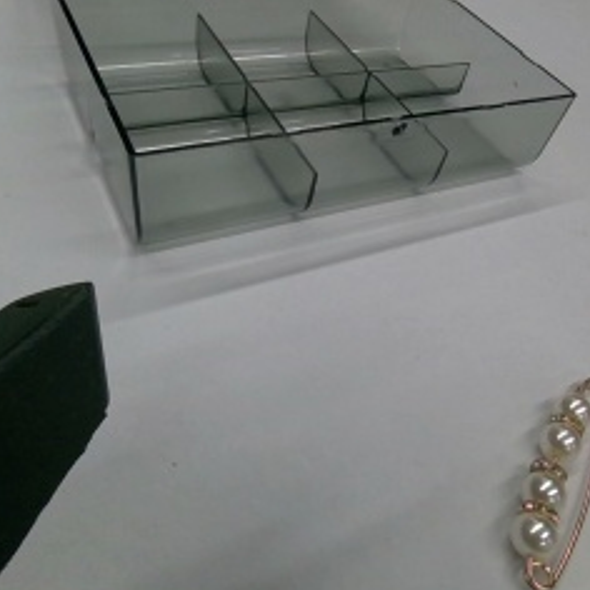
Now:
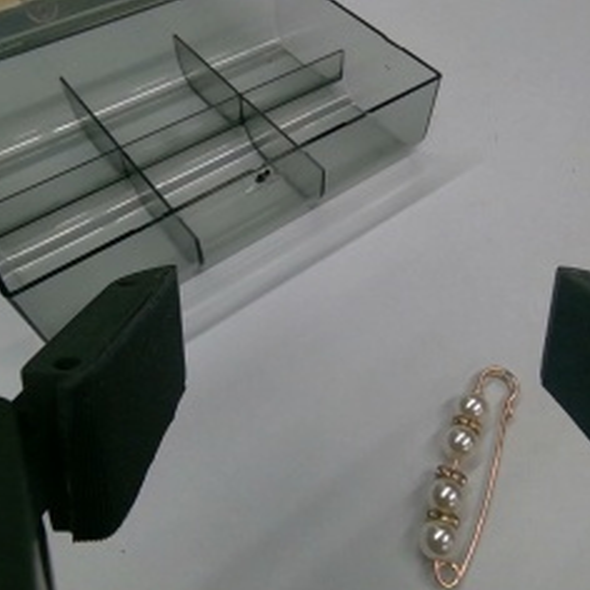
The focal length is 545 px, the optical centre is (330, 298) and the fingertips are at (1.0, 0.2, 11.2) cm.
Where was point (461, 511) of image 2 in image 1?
[560, 510]
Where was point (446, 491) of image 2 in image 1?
[545, 485]
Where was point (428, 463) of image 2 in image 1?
[521, 458]
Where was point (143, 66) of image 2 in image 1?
[270, 39]
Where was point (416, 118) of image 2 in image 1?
[535, 135]
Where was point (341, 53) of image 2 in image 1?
[467, 66]
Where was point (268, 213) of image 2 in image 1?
[372, 186]
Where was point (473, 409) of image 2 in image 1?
[576, 411]
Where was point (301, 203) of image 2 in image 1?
[406, 186]
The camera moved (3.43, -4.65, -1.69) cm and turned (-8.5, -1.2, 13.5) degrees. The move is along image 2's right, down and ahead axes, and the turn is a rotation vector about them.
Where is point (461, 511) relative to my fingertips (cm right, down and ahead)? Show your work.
In image 1: (560, 510)
Lens distortion: small
Corrected for the turn = (560, 510) rotated by (8.5, 1.2, -13.5) degrees = (597, 366)
Parallax in y = 366 - 511 = -145 px
Pixels from centre = 366 - 298 = 68 px
Depth = (focal length * move down - pixels from centre * move ahead) / parallax = (545 * (-4.65) - 68 * (-1.69)) / (-145) = (-2534.25 - (-114.92)) / (-145) = -2419.33 / (-145) = 16.7 cm
Right of the camera = (x - centre x) * depth / focal length = (461 - 330) * 16.7 / 545 = 4.0 cm
Down from the camera = (y - centre y) * depth / focal length = (511 - 298) * 16.7 / 545 = 6.5 cm
Offset = (right, down, depth) - fingertips = (4.0, 6.5, 16.7) - (1.0, 0.2, 11.2) = (3.0, 6.3, 5.5) cm
Between the fingers? no
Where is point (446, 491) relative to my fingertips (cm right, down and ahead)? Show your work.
In image 1: (545, 485)
Lens distortion: small
Corrected for the turn = (545, 485) rotated by (8.5, 1.2, -13.5) degrees = (579, 346)
Parallax in y = 346 - 491 = -145 px
Pixels from centre = 346 - 298 = 48 px
Depth = (focal length * move down - pixels from centre * move ahead) / parallax = (545 * (-4.65) - 48 * (-1.69)) / (-145) = (-2534.25 - (-81.12)) / (-145) = -2453.13 / (-145) = 16.9 cm
Right of the camera = (x - centre x) * depth / focal length = (446 - 330) * 16.9 / 545 = 3.6 cm
Down from the camera = (y - centre y) * depth / focal length = (491 - 298) * 16.9 / 545 = 6.0 cm
Offset = (right, down, depth) - fingertips = (3.6, 6.0, 16.9) - (1.0, 0.2, 11.2) = (2.6, 5.8, 5.7) cm
Between the fingers? no
